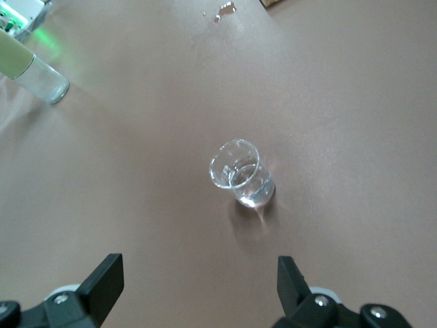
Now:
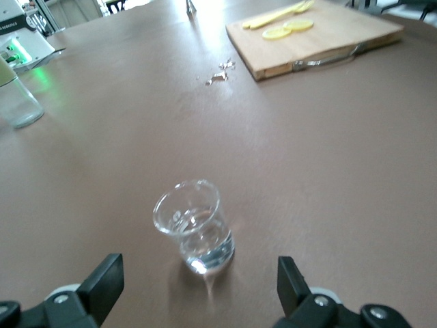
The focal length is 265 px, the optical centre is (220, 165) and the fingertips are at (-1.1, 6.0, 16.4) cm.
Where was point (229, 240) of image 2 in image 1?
[270, 178]
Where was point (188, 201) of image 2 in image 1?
[231, 155]
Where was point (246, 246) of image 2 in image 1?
[284, 180]
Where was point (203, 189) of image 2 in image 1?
[243, 146]
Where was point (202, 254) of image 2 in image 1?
[251, 194]
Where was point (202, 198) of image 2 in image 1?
[242, 152]
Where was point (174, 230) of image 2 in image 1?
[227, 181]
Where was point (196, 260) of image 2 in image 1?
[247, 198]
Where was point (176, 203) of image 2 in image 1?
[223, 160]
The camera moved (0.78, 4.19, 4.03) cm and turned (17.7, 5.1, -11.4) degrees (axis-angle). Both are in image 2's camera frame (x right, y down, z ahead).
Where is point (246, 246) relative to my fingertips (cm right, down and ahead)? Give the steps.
Same point in image 1: (284, 180)
Lens distortion: small
Corrected for the turn = (284, 180) rotated by (-17.7, -5.1, 11.4) degrees = (250, 276)
Shift in y = 276 - 246 = 30 px
Pixels from centre = 276 - 165 = 111 px
Depth = (focal length * move down - pixels from centre * move ahead) / shift = (265 * 4.19 - 111 * 4.03) / 30 = (1110.35 - 447.33) / 30 = 663.02 / 30 = 22.1 cm
Right of the camera = (x - centre x) * depth / focal length = (246 - 220) * 22.1 / 265 = 2.2 cm
Down from the camera = (y - centre y) * depth / focal length = (246 - 165) * 22.1 / 265 = 6.8 cm
Offset = (right, down, depth) - fingertips = (2.2, 6.8, 22.1) - (-1.1, 6.0, 16.4) = (3.3, 0.8, 5.7) cm
Would closing now pinch that exact spot? no
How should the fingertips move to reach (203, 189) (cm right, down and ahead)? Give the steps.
Same point in image 1: (243, 146)
Lens distortion: small
Corrected for the turn = (243, 146) rotated by (-17.7, -5.1, 11.4) degrees = (215, 231)
Shift in y = 231 - 189 = 42 px
Pixels from centre = 231 - 165 = 66 px
Depth = (focal length * move down - pixels from centre * move ahead) / shift = (265 * 4.19 - 66 * 4.03) / 42 = (1110.35 - 265.98) / 42 = 844.37 / 42 = 20.1 cm
Right of the camera = (x - centre x) * depth / focal length = (203 - 220) * 20.1 / 265 = -1.3 cm
Down from the camera = (y - centre y) * depth / focal length = (189 - 165) * 20.1 / 265 = 1.8 cm
Offset = (right, down, depth) - fingertips = (-1.3, 1.8, 20.1) - (-1.1, 6.0, 16.4) = (-0.2, -4.2, 3.7) cm
Would closing now pinch that exact spot? no
